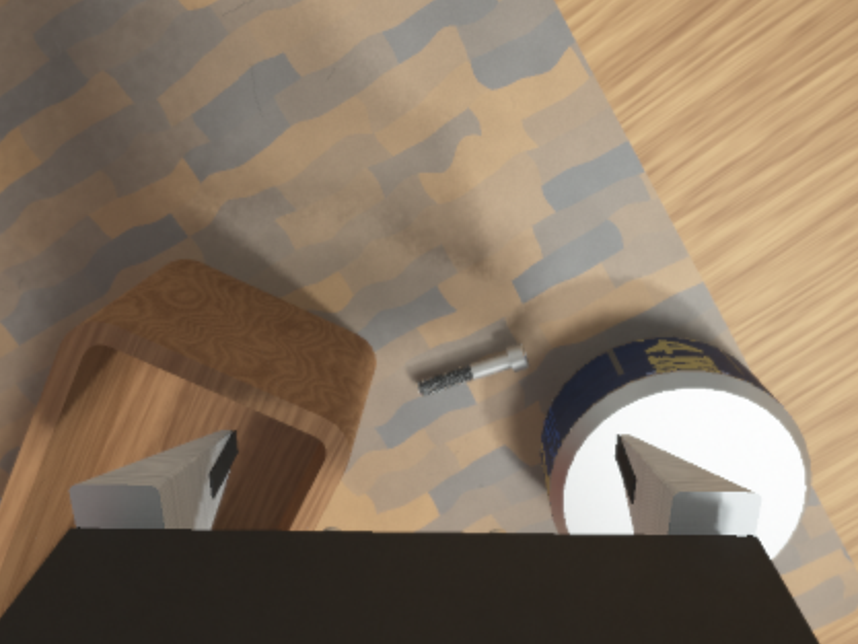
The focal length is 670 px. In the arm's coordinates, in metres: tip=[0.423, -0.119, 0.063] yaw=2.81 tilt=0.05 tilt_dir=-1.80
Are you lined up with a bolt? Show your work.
Bolt: pixel (476, 371)
Spot straight below the gripper: (434, 359)
Gap right in the image ≈ 0.015 m
Gap up in the image ≈ 0.000 m
Image right, in the arm's axes = (cos(yaw), sin(yaw)) = (cos(2.81), sin(2.81)) = (-0.946, 0.326)
Image up, in the arm's axes = (-sin(yaw), cos(yaw)) = (-0.326, -0.946)
Move = gap right × image right + gap up × image up = 0.015 × (-0.946, 0.326) + 0.000 × (-0.326, -0.946) = (-0.014, 0.005) m
Goal = tip + move = (0.423, -0.119) + (-0.014, 0.005) = (0.409, -0.114) m
Distance to move = √((-0.014)² + 0.005²) = 0.015 m
Lined up (within 0.02 m)? 0.015 < 0.02, so yes
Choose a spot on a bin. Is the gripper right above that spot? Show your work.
Bin: pixel (161, 410)
Spot straight below the gripper: (434, 359)
Gap right in the image ≈ -0.099 m
Gap up in the image ≈ -0.020 m
Image right, in the arm's axes = (cos(yaw), sin(yaw)) = (cos(2.81), sin(2.81)) = (-0.946, 0.326)
Image up, in the arm's axes = (-sin(yaw), cos(yaw)) = (-0.326, -0.946)
Move = gap right × image right + gap up × image up = -0.099 × (-0.946, 0.326) + (-0.020) × (-0.326, -0.946) = (0.100, -0.013) m
Goal = tip + move = (0.423, -0.119) + (0.100, -0.013) = (0.523, -0.132) m
Distance to move = √(0.100² + (-0.013)²) = 0.101 m
Lined up (within 0.02 m)? 0.101 ≥ 0.02, so no
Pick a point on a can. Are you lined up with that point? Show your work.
Can: pixel (677, 416)
Spot straight below the gripper: (434, 359)
Gap right in the image ≈ 0.077 m
Gap up in the image ≈ -0.001 m
Image right, in the arm's axes = (cos(yaw), sin(yaw)) = (cos(2.81), sin(2.81)) = (-0.946, 0.326)
Image up, in the arm's axes = (-sin(yaw), cos(yaw)) = (-0.326, -0.946)
Move = gap right × image right + gap up × image up = 0.077 × (-0.946, 0.326) + (-0.001) × (-0.326, -0.946) = (-0.073, 0.026) m
Goal = tip + move = (0.423, -0.119) + (-0.073, 0.026) = (0.350, -0.093) m
Distance to move = √((-0.073)² + 0.026²) = 0.077 m
Lined up (within 0.02 m)? 0.077 ≥ 0.02, so no
